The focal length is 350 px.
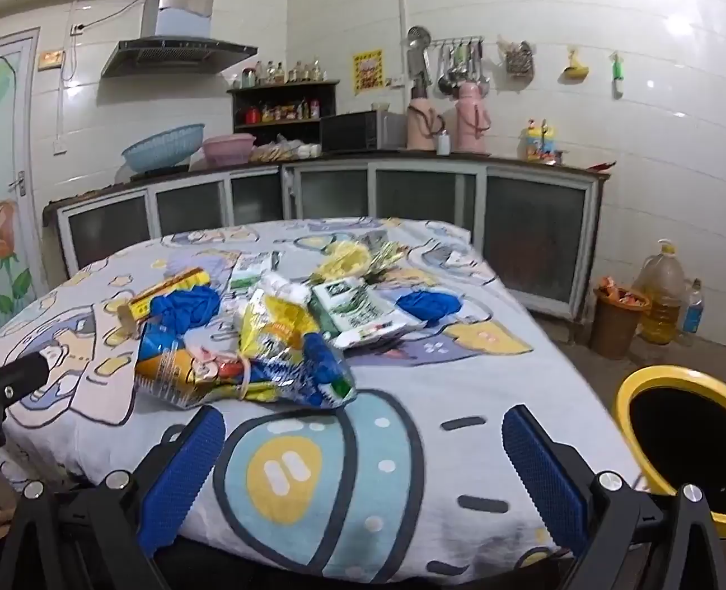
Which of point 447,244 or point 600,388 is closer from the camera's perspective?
point 447,244

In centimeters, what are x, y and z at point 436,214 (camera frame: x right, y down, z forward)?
(33.7, -37.4, 153.4)

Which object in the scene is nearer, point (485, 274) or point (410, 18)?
point (485, 274)

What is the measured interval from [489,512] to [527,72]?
2013 mm

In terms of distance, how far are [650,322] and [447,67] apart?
1.821 m

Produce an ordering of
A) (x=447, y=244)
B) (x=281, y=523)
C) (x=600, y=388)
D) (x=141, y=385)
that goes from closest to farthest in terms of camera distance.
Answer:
1. (x=281, y=523)
2. (x=141, y=385)
3. (x=447, y=244)
4. (x=600, y=388)

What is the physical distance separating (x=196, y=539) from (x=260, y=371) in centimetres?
12.9

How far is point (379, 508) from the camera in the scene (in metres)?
0.162

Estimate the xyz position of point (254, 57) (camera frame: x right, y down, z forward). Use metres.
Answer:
(-0.864, -1.916, 2.187)

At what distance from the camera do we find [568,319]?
126.5 cm

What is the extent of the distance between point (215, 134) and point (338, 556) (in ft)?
8.675

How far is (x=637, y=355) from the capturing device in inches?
46.28

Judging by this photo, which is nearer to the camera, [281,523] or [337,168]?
[281,523]

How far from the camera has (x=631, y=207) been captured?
136.2 centimetres

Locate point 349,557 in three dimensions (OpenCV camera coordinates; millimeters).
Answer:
(-8, 142, 147)

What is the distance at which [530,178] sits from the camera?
1206 millimetres

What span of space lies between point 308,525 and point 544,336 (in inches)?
12.26

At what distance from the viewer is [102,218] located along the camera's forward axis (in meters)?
1.272

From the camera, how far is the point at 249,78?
2.144 meters

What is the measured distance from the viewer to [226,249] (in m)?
0.675

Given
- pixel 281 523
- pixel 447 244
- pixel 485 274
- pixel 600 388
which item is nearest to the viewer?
pixel 281 523

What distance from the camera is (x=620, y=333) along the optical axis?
1.134 metres

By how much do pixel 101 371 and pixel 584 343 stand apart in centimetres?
163.3
